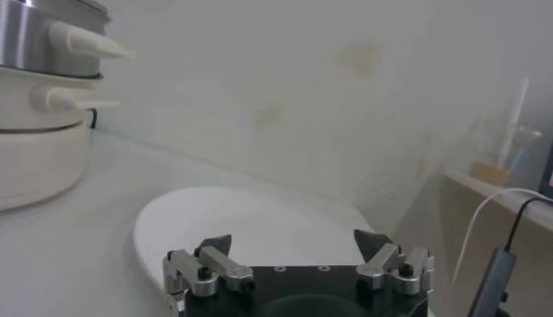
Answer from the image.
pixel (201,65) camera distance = 65.4 cm.
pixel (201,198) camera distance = 45.3 cm.
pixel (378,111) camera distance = 69.3 cm.
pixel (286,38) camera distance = 65.1 cm.
